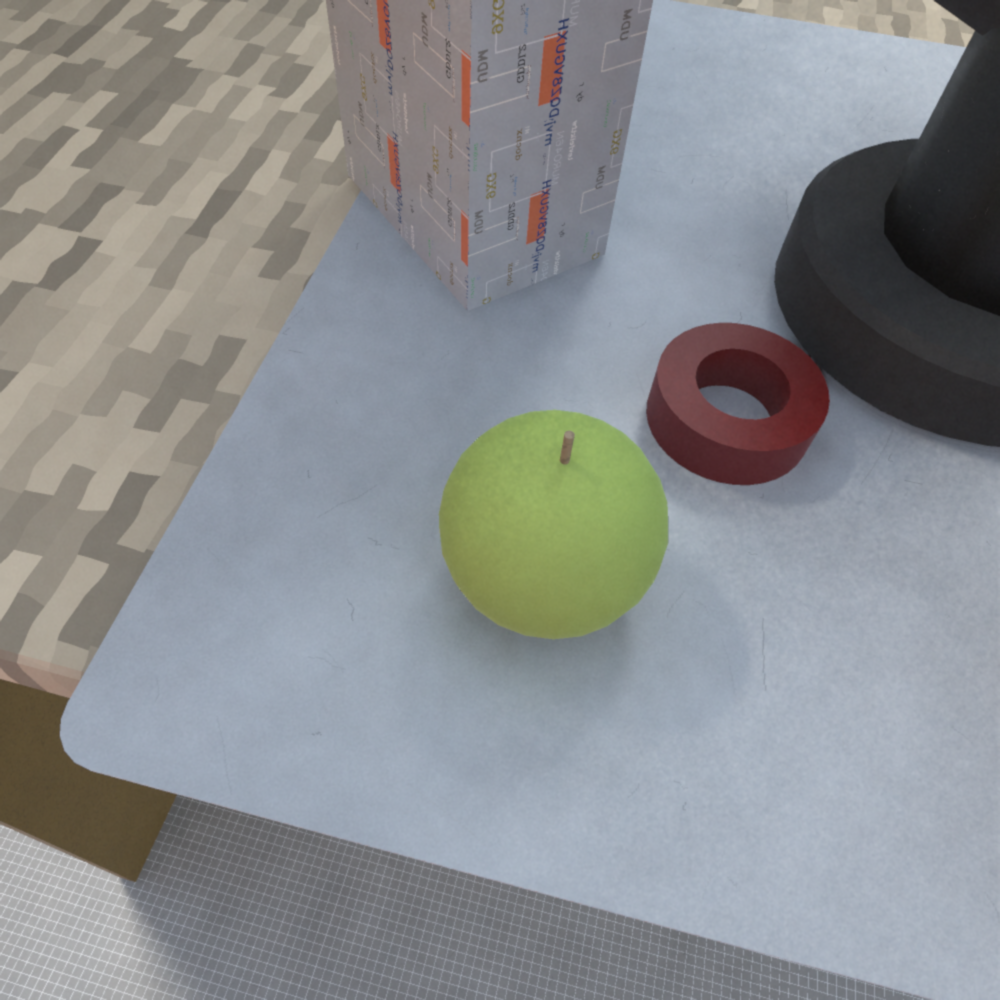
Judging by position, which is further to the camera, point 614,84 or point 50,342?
point 50,342

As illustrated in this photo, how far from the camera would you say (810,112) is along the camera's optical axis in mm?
397

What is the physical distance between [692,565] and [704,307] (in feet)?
0.394

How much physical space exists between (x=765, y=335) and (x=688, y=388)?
4.1 cm

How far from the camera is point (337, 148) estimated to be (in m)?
0.364

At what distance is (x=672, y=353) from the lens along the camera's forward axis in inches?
10.62

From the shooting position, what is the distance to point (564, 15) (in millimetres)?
231

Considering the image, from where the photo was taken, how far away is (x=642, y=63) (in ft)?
1.368

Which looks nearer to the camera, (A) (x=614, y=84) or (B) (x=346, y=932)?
(A) (x=614, y=84)

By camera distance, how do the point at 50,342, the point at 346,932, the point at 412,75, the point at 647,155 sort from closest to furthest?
the point at 412,75, the point at 50,342, the point at 647,155, the point at 346,932

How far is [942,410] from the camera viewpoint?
26.7 centimetres

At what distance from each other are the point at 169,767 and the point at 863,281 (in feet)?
0.873

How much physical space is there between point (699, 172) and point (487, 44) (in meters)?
0.171

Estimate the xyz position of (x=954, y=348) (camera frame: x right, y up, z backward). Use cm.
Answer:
(14.8, 4.9, -25.5)

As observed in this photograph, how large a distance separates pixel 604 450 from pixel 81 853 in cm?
78.0

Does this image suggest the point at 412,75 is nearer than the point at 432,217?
Yes

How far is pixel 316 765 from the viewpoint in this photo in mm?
206

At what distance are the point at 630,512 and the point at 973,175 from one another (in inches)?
6.46

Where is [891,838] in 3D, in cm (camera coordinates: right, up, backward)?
(10.1, -8.7, -20.2)

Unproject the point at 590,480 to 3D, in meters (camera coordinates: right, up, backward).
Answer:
(0.022, 0.005, -0.191)

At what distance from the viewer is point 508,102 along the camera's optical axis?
243 mm

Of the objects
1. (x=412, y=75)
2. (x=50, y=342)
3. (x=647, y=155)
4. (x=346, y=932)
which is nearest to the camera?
(x=412, y=75)

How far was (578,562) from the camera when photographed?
0.187 meters
